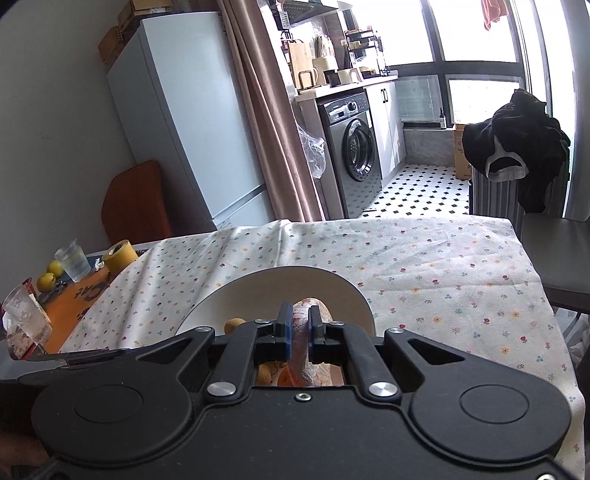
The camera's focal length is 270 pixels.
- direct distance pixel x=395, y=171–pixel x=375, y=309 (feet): 7.7
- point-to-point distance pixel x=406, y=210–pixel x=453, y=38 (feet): 5.5
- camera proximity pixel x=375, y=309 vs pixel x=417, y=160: pixel x=375, y=309
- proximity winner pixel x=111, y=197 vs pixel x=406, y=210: pixel x=111, y=197
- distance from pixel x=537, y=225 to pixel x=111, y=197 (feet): 6.0
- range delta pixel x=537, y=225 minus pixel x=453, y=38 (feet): -3.0
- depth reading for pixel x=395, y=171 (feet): 7.8
